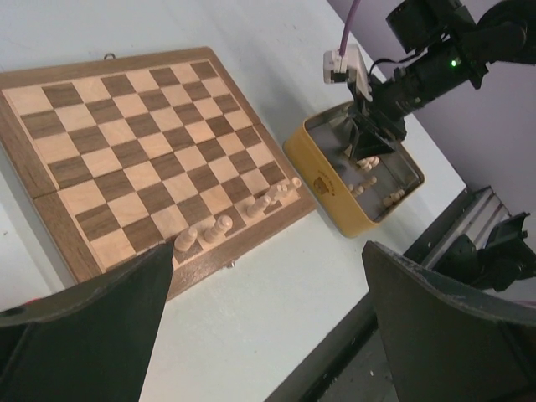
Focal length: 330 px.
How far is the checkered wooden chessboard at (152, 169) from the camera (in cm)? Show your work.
True size ≈ 28.2 cm
Opposite edges: (89, 63), (213, 271)
Apparent size = √((213 − 89)² + (271 − 63)²) = 242 px
Distance from the camera = focal length × true size / apparent size = 330 × 28.2 / 242 = 38.5 cm
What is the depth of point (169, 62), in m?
0.43
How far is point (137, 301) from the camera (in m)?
0.11
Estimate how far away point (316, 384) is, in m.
0.38
